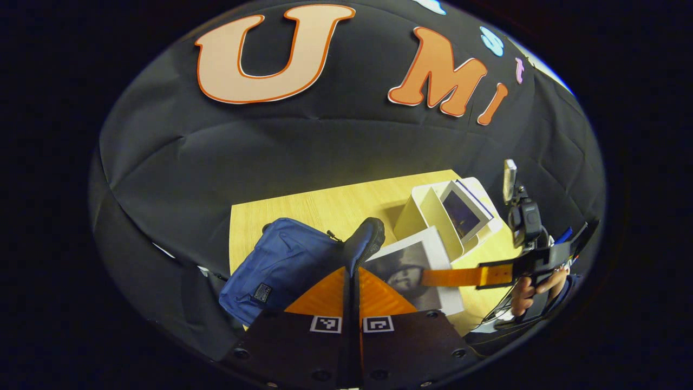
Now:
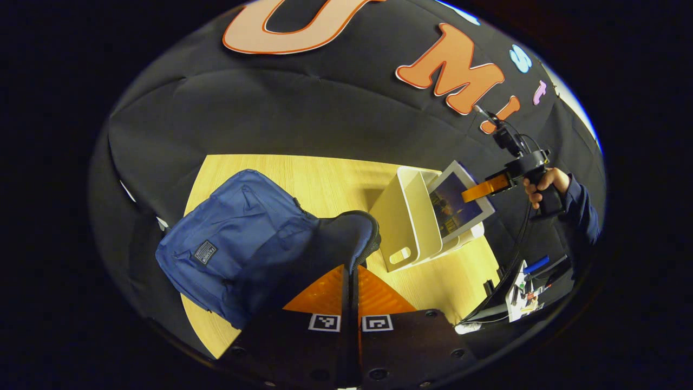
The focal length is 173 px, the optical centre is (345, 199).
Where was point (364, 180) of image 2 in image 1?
[383, 200]
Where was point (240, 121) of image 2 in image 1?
[255, 170]
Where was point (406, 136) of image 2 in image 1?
[411, 150]
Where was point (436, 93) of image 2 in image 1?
[430, 105]
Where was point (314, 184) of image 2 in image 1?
[339, 213]
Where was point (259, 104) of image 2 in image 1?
[268, 152]
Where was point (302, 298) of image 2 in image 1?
on the gripper
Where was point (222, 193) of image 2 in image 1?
[264, 243]
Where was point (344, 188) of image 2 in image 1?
[367, 212]
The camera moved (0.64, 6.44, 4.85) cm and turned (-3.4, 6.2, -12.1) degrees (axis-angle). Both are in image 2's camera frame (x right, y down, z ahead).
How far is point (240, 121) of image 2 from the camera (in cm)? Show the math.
Same point in image 1: (255, 170)
Lens distortion: too large to triangulate
Depth by eye: about 37.0 cm
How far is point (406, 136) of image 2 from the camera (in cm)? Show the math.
Same point in image 1: (411, 150)
Lens distortion: too large to triangulate
Depth by eye: about 57.0 cm
